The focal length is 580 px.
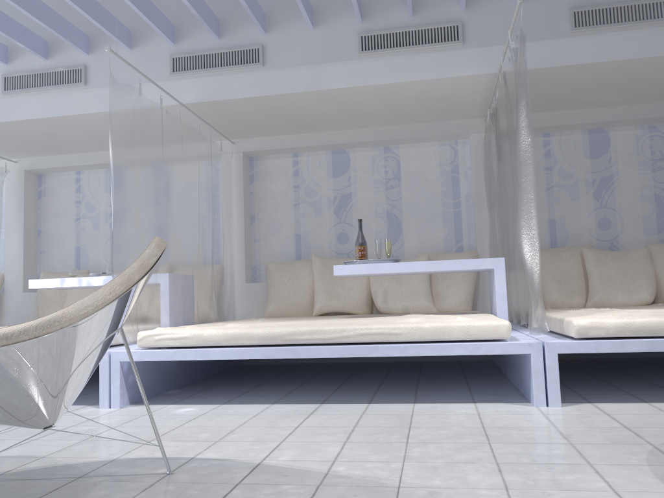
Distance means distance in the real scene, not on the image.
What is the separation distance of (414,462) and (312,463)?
333mm

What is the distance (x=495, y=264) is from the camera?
3.52 metres

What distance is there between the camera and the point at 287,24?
13.5ft

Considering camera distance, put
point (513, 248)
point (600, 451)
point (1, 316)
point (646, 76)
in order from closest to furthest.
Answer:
point (600, 451) < point (513, 248) < point (646, 76) < point (1, 316)

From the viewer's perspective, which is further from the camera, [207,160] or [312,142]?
[312,142]

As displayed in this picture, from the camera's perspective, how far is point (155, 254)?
5.90 ft

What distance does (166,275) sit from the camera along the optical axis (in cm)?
381

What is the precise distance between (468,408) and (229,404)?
1230 mm

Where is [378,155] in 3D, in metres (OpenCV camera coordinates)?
(0.42, -0.84, 5.15)

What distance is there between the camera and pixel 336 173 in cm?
521

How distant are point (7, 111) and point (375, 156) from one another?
301cm

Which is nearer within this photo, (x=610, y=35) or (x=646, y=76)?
(x=610, y=35)

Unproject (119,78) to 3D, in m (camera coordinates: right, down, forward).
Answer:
(-1.60, -1.29, 4.33)

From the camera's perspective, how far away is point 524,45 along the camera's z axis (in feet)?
9.05

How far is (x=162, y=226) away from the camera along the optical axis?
3.77 metres

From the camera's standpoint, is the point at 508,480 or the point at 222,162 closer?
the point at 508,480

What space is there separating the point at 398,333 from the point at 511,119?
1438mm

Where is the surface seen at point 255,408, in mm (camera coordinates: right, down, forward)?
(-385, 802, 2884)

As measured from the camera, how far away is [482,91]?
4179 millimetres

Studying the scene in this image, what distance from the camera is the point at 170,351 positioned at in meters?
3.00

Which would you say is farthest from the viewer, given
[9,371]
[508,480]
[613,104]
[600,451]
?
[613,104]

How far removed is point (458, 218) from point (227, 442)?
3.31 m

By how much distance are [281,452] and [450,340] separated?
1132 mm
